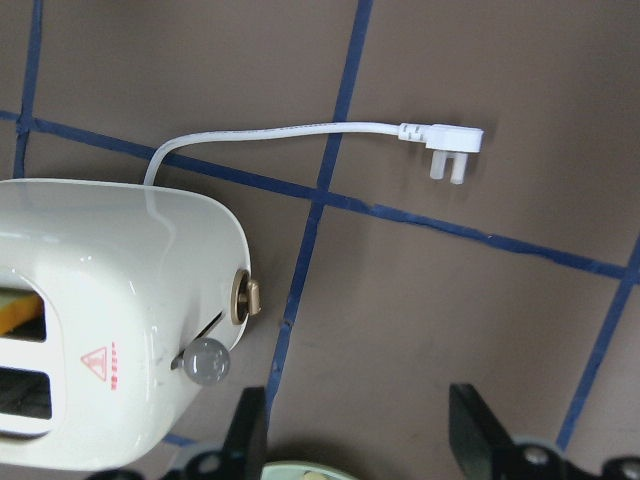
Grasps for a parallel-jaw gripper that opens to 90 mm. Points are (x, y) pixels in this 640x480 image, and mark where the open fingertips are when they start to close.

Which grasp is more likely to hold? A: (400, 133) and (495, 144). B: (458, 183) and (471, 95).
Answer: B

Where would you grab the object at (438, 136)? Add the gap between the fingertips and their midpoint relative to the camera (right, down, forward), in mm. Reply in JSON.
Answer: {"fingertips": [[407, 157], [412, 110]], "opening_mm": 35, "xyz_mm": [63, -77, 347]}

